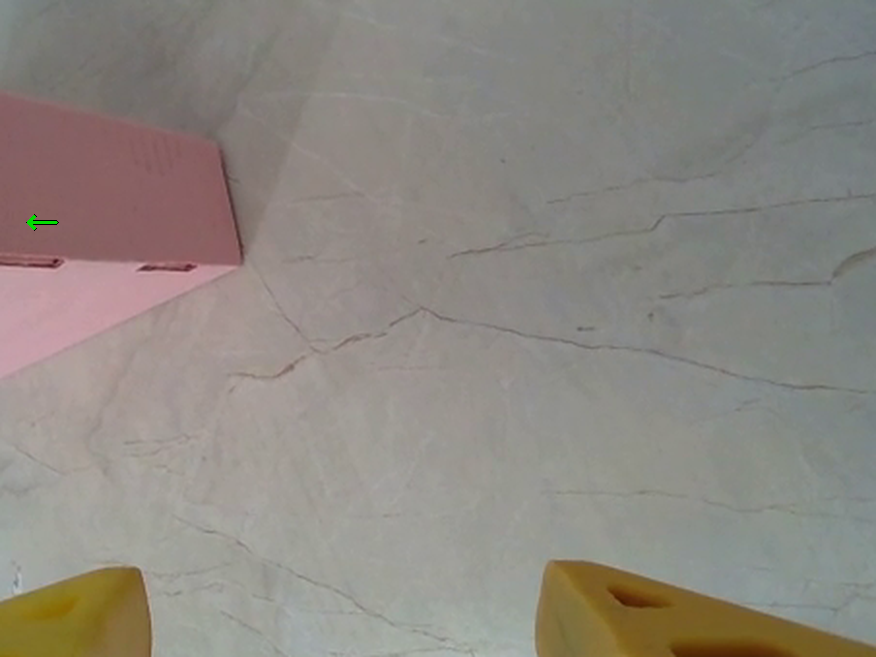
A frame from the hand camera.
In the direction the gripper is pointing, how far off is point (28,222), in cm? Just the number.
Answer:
9.7
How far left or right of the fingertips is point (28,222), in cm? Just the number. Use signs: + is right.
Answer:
-7.0
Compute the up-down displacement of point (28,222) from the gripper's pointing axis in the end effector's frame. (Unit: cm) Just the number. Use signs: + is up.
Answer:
1.6
